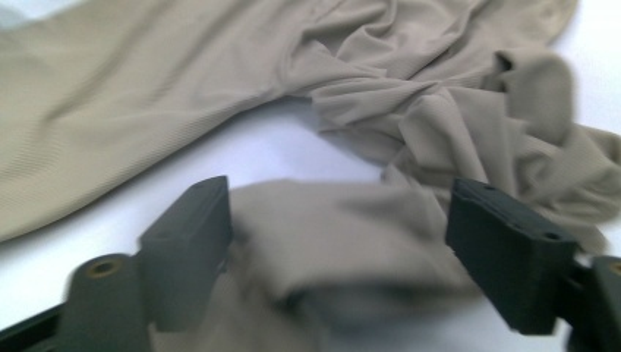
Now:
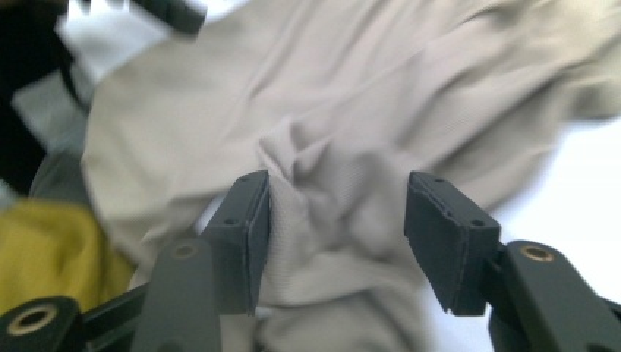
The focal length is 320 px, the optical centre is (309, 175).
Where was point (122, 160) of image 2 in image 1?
out of view
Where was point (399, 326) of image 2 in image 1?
out of view
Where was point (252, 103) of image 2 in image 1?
[52, 129]
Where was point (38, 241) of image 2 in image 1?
out of view
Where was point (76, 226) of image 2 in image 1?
out of view
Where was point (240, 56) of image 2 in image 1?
[54, 70]
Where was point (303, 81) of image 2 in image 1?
[123, 103]
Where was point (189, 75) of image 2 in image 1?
out of view
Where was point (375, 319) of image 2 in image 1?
out of view
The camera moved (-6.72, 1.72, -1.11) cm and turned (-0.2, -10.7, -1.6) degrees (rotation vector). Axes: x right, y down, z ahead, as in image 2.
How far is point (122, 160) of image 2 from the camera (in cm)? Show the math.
Match in image 1: out of view, so can't triangulate
Depth ≈ 19.2 cm
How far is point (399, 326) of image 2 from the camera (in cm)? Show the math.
Match in image 1: out of view, so can't triangulate
Depth ≈ 10.1 cm
